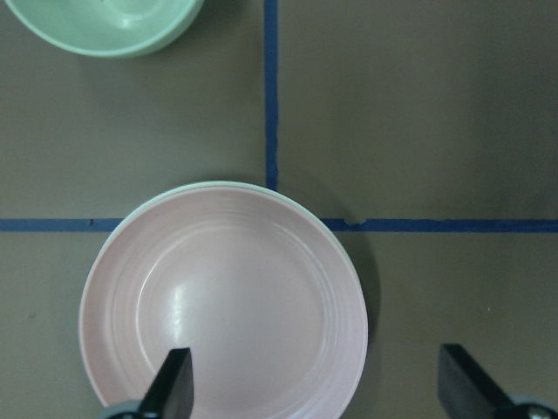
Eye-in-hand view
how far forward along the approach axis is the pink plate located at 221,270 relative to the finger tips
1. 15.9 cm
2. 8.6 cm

1

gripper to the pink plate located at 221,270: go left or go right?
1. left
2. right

1

